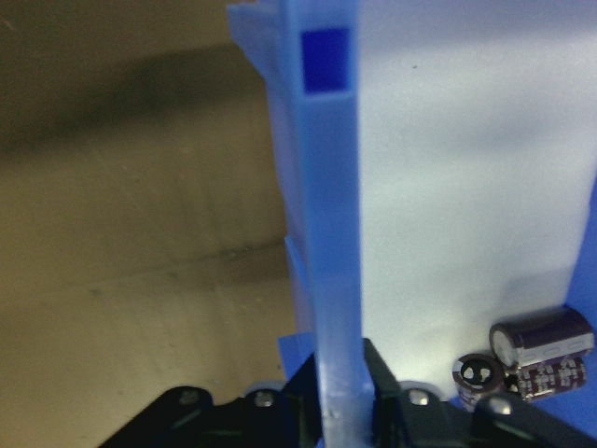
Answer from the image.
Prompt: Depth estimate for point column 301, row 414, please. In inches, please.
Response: 4

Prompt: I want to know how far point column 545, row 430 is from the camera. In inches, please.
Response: 4

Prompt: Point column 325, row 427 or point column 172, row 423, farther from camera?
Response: point column 325, row 427

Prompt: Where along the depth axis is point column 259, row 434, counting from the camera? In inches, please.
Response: 4

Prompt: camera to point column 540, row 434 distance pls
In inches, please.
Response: 4

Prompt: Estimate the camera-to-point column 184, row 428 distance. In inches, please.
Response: 4

